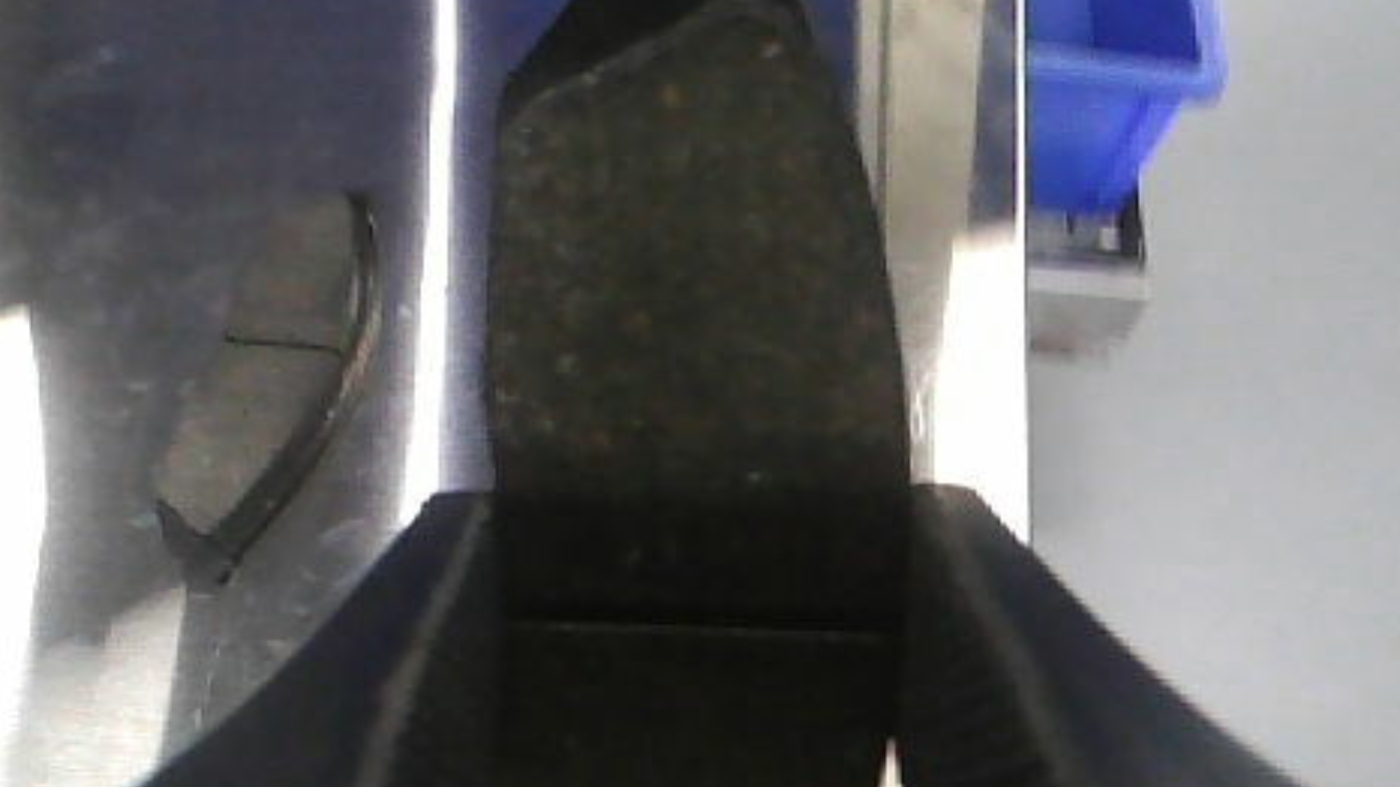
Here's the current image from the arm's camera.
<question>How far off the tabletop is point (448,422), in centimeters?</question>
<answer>It's 0.0 cm up.</answer>
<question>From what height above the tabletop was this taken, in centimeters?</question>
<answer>It's 32.7 cm up.</answer>
